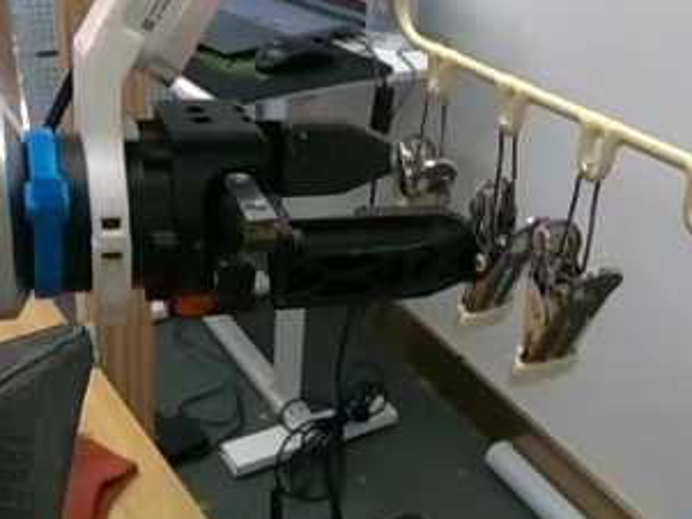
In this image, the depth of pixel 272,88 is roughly 1.084 m.
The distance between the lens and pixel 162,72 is 0.263 m.
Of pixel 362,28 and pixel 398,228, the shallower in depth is pixel 398,228.
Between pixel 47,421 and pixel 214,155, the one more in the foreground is pixel 47,421.
